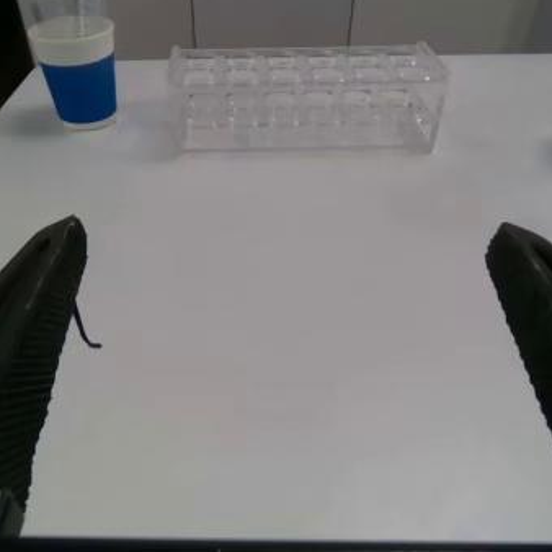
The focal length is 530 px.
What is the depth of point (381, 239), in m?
0.387
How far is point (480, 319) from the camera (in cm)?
32.7
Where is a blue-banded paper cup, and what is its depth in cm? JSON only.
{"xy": [71, 40], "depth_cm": 46.5}
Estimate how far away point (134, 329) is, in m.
0.327
